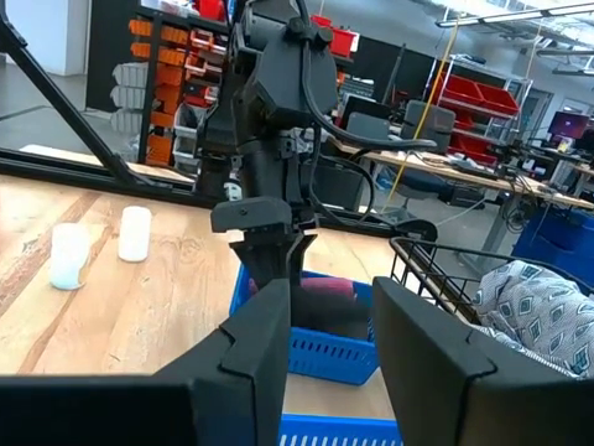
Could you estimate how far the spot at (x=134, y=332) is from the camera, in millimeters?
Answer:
376 millimeters
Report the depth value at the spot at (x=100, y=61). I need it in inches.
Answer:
141.6 inches
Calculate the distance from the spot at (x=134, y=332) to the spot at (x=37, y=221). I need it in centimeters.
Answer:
26.0 centimeters
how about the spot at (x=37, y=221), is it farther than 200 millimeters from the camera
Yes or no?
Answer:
Yes
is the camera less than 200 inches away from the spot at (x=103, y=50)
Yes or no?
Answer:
Yes
